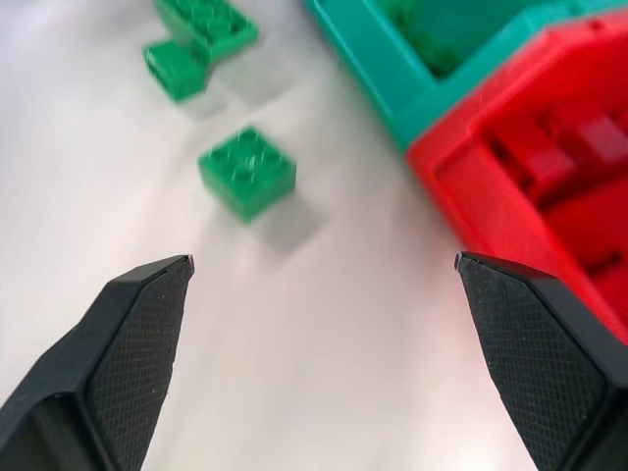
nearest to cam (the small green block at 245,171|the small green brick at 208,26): small green block
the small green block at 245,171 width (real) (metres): 0.034
